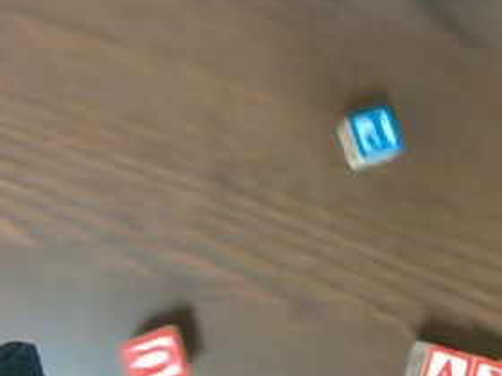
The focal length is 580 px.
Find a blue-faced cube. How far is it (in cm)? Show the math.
Position in the image: (370, 135)
Opposite edges: (361, 109), (379, 163)
Size in pixels = sqrt((379 - 361)**2 + (163 - 109)**2) = 57 px
True size ~ 3.8 cm
Depth = focal length * true size / size in pixels = 580 * 3.8 / 57 = 38.7 cm
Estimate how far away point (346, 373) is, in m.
0.375
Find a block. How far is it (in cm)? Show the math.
Position in the image: (155, 364)
Opposite edges: (125, 371), (185, 351)
Size in pixels = sqrt((185 - 125)**2 + (371 - 351)**2) = 63 px
True size ~ 3.5 cm
Depth = focal length * true size / size in pixels = 580 * 3.5 / 63 = 32.2 cm
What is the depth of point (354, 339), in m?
0.380
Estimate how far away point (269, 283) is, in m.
0.377
